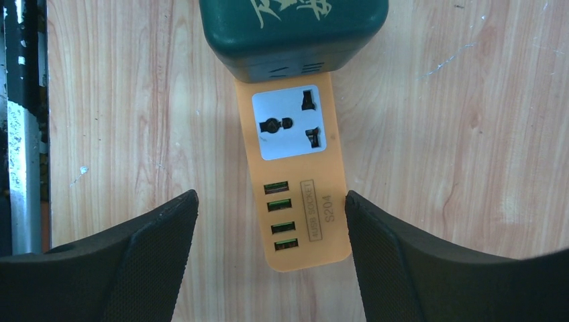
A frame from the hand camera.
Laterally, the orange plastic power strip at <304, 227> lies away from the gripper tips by 1.8 centimetres to the right.
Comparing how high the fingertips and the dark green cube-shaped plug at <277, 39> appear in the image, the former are lower.
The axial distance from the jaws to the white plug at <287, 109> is 2.8 centimetres.
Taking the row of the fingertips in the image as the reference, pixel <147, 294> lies below it.
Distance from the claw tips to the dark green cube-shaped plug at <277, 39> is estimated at 8.5 centimetres.
